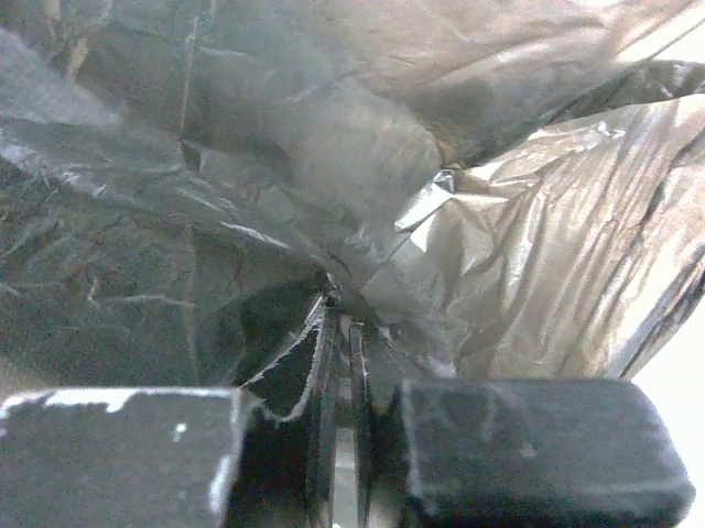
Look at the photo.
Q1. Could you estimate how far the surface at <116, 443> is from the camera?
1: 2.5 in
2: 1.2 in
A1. 2

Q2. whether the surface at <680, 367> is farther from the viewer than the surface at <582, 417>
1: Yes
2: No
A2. 1

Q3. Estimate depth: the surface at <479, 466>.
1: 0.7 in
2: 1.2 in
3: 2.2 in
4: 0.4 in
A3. 2

